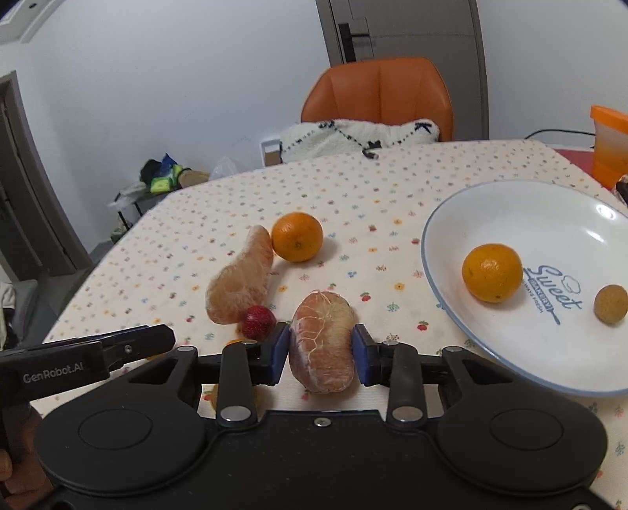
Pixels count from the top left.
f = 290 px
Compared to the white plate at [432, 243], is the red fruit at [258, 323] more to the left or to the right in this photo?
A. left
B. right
A
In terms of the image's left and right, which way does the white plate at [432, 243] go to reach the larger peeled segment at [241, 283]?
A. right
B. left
B
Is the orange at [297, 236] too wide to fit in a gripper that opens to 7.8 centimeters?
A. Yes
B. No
B
